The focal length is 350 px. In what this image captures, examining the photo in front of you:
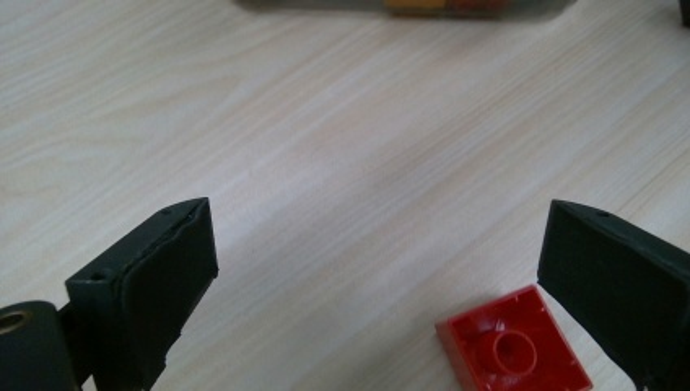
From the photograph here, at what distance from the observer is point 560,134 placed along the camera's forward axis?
0.162m

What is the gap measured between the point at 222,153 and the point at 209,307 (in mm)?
68

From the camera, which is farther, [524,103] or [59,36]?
[59,36]

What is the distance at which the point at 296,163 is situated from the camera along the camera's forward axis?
15.9cm

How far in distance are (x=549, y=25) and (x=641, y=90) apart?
5.6 centimetres

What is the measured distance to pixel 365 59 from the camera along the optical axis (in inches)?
7.20

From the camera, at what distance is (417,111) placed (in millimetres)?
169

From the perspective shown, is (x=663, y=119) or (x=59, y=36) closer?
(x=663, y=119)

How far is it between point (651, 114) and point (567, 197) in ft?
0.214

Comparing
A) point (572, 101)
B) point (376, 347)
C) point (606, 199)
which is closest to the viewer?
point (376, 347)

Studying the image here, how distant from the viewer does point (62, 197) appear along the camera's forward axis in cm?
15.5

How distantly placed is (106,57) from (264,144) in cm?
10.6

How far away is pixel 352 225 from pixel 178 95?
11.1cm

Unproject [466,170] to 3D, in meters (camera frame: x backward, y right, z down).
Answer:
(-0.156, 0.054, -0.011)

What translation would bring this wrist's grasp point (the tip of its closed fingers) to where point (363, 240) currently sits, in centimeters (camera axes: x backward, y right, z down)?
(-3.1, -0.2, 1.1)

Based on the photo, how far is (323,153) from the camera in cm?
16.1

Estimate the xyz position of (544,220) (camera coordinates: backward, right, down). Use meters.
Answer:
(-0.146, 0.083, 0.010)

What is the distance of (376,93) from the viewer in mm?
174

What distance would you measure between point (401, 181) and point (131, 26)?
0.571 feet

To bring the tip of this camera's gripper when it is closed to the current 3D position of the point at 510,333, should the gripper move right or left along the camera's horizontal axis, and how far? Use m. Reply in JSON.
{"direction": "right", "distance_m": 0.042}

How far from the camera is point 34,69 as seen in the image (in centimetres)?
18.5

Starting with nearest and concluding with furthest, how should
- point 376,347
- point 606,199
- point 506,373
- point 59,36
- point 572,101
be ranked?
point 506,373
point 376,347
point 606,199
point 572,101
point 59,36

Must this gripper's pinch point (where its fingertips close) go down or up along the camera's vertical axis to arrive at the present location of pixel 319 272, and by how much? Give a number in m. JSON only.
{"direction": "down", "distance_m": 0.023}

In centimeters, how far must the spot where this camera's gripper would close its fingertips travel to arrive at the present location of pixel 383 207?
3.7

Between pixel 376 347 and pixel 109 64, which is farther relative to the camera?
pixel 109 64

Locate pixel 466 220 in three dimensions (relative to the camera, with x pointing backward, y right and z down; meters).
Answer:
(-0.147, 0.050, 0.010)

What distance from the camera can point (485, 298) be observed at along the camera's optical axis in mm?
135
